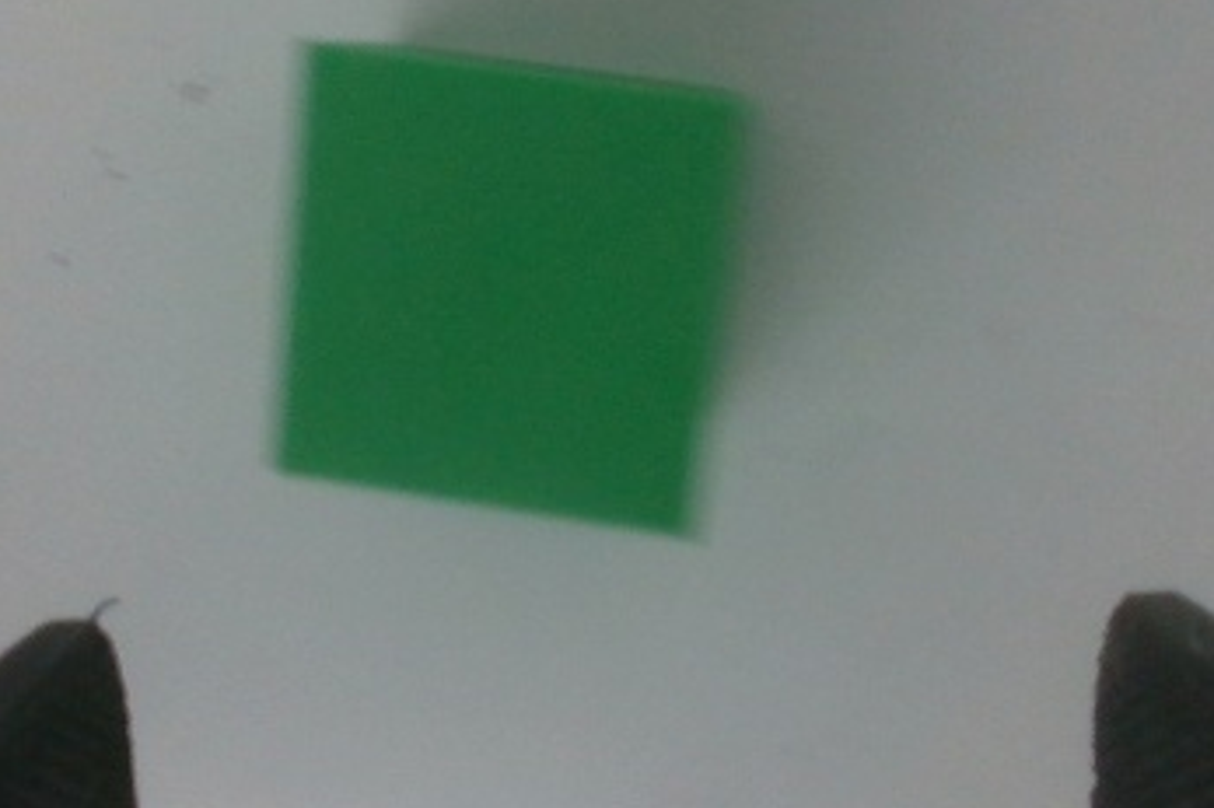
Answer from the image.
[request] Is the green cube small enough across to fit a 0.1 m opening?
1: No
2: Yes
[reply] 2
[request] Find the distance between the green cube and the camera.
1: 0.43 m
2: 0.28 m
3: 0.12 m
4: 0.18 m
[reply] 4
